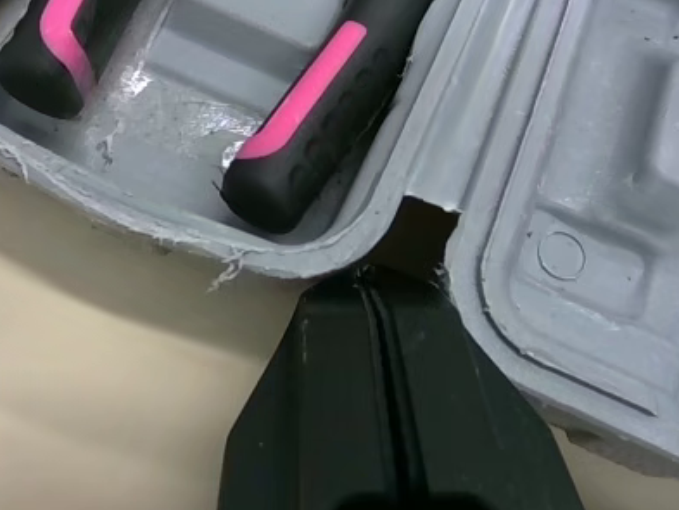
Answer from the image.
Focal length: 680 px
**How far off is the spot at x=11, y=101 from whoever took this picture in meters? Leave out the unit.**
0.096

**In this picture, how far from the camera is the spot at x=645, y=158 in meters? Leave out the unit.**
0.111

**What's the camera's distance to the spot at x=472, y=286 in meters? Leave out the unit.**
0.088

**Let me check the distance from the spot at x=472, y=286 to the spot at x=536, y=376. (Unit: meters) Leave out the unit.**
0.014

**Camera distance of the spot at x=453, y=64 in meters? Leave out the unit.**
0.101

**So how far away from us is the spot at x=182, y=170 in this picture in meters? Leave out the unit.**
0.103

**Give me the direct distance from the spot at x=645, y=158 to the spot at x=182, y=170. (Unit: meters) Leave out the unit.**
0.074

